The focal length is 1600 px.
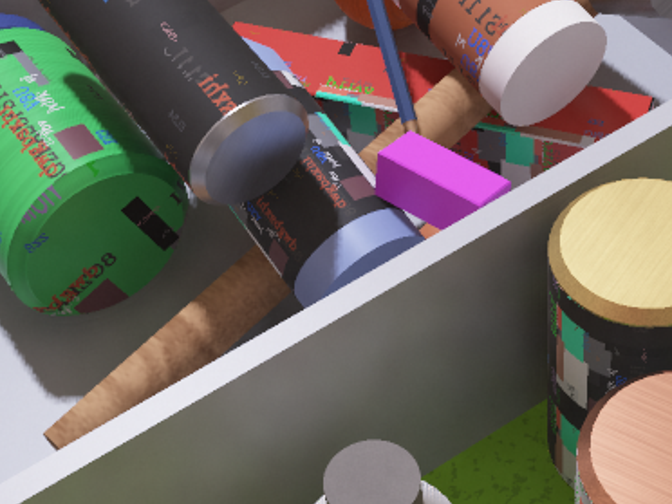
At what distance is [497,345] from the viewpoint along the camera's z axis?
1.970 ft

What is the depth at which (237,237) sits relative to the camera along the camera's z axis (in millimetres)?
718

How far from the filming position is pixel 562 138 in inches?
26.83

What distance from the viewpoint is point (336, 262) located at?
0.618 m

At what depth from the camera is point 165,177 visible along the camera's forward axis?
66.2 centimetres

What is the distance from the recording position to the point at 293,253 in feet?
2.067

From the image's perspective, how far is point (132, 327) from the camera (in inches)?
27.15

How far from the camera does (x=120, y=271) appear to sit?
2.230ft
